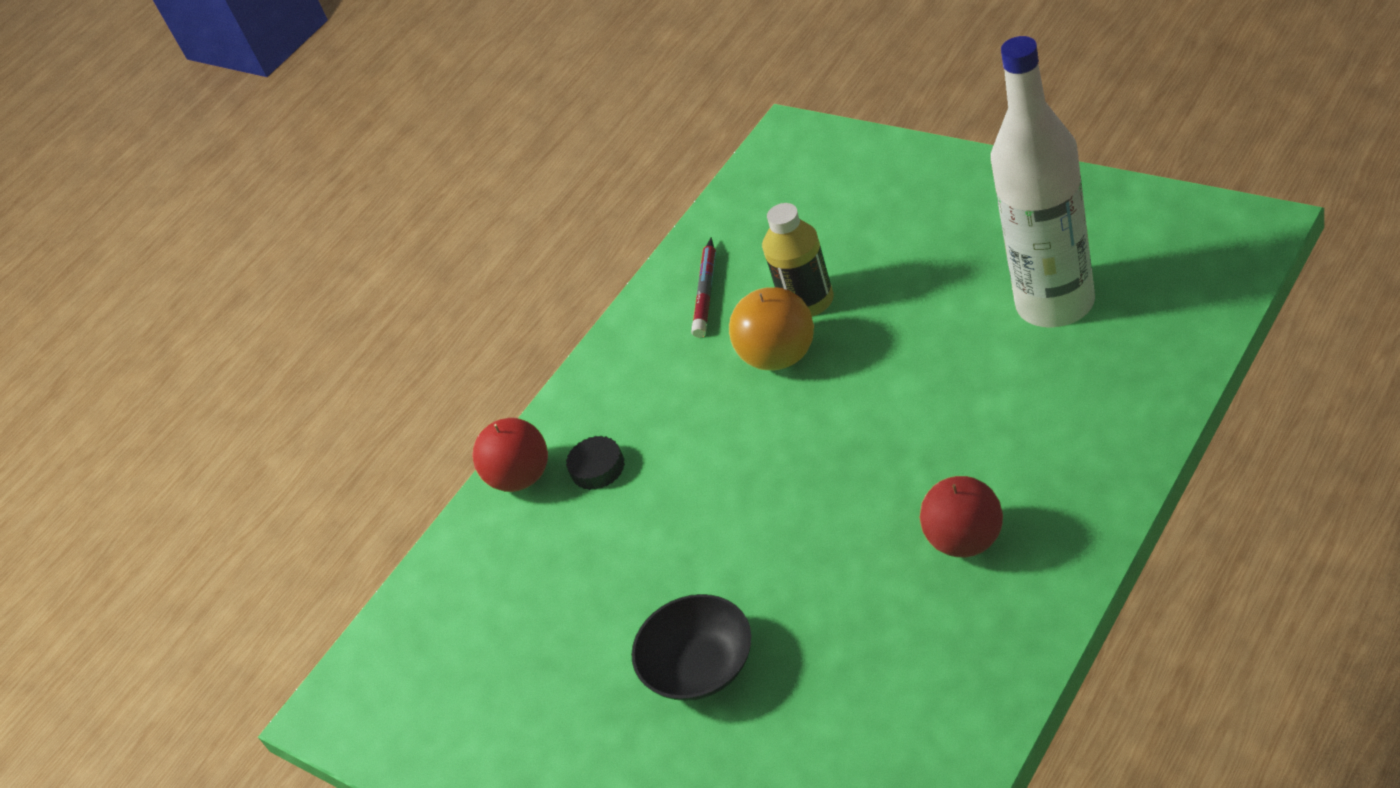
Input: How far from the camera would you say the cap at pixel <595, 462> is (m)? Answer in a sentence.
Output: Its depth is about 1.61 meters.
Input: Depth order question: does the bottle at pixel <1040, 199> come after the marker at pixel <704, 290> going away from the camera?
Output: No.
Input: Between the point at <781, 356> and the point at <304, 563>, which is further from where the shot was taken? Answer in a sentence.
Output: The point at <304, 563> is further.
